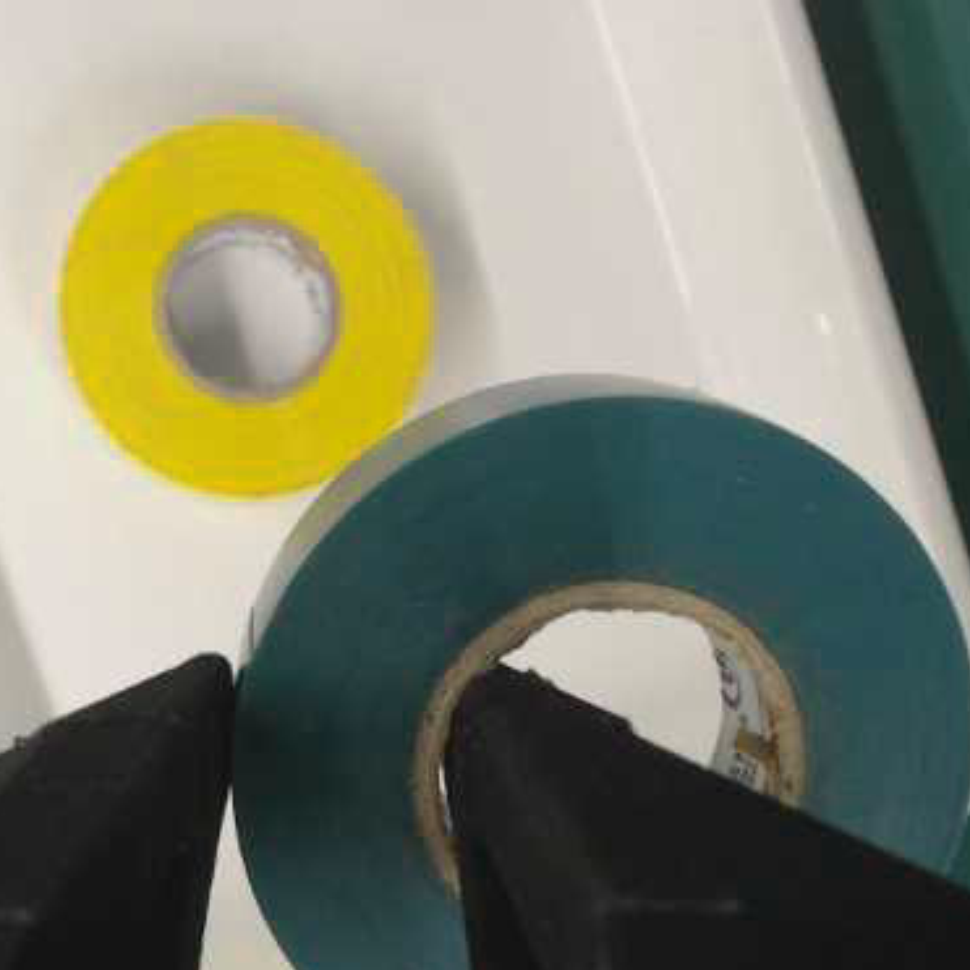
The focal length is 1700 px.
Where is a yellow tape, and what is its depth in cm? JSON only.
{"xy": [200, 176], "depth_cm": 32.8}
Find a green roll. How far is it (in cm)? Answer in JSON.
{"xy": [532, 503], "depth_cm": 14.3}
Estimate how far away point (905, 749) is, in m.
0.150
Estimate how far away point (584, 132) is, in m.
0.360
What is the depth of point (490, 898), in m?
0.135
